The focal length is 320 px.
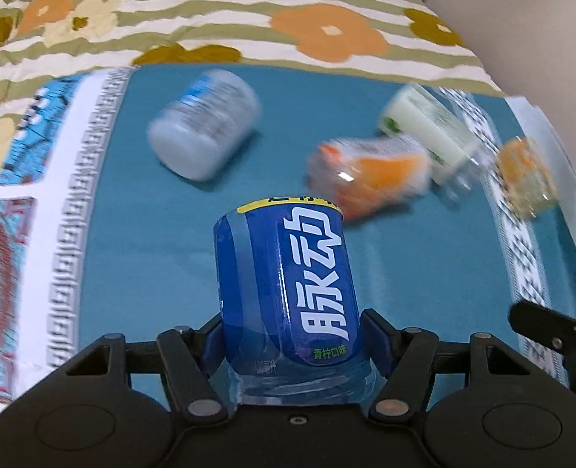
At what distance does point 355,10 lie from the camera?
73.6 cm

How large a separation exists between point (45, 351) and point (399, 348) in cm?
25.0

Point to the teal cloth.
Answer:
(156,238)

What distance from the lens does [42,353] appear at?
181 mm

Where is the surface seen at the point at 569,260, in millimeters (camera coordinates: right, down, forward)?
(363, 31, 289)

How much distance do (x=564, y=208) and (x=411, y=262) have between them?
0.868 feet

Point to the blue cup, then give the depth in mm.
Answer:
(288, 281), 117 mm

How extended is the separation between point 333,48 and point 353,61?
6.0 centimetres

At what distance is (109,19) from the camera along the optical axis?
623 millimetres

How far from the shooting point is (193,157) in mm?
218

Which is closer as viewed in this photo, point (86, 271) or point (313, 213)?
point (313, 213)

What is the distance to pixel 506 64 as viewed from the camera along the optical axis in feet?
2.497

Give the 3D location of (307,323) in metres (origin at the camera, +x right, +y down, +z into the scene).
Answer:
(0.007, 0.032, 0.112)

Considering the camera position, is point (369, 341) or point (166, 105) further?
point (166, 105)

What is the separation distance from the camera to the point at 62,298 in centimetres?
20.1

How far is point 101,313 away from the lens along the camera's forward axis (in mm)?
204

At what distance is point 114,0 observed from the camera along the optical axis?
64.7cm

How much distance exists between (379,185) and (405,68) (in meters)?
0.605
